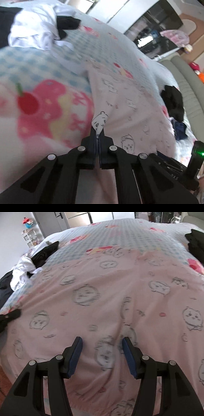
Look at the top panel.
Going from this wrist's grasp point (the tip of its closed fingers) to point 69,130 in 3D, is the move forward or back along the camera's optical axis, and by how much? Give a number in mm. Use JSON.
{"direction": "back", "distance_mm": 22}

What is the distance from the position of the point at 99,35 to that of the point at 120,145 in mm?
585

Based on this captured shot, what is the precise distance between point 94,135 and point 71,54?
0.198 m

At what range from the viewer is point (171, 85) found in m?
0.781

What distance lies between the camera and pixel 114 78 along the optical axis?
25.7 centimetres

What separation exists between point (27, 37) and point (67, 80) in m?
0.142

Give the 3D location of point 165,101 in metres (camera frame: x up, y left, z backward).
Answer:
(0.008, -0.449, -0.576)

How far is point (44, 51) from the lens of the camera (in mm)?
153

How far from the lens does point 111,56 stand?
1.230 feet

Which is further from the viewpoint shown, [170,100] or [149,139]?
[170,100]

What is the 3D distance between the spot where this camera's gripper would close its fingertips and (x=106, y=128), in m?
0.025

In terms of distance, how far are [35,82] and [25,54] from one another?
7.9 centimetres

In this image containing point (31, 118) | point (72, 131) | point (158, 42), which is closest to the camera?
point (31, 118)

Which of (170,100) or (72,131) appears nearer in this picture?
(72,131)

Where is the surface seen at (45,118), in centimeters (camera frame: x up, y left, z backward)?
(-1.9, 6.4, -9.6)

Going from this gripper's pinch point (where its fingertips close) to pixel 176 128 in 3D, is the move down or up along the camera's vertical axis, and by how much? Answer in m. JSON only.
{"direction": "down", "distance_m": 0.118}

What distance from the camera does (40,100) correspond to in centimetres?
10.3

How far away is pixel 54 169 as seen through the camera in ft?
0.160

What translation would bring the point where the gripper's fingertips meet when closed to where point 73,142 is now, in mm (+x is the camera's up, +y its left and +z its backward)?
(-10, 24, 27)

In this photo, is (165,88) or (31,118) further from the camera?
(165,88)

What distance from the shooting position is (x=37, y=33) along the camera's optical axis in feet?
0.434

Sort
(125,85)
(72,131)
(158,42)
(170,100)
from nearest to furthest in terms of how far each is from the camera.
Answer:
(72,131) < (125,85) < (170,100) < (158,42)

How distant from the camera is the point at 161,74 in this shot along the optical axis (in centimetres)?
83.2

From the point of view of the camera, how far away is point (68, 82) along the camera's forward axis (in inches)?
5.89

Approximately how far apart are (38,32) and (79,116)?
0.199 metres

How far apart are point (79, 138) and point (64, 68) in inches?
5.01

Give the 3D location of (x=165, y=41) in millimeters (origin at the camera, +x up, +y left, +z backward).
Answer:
(1360, -1454, -1503)
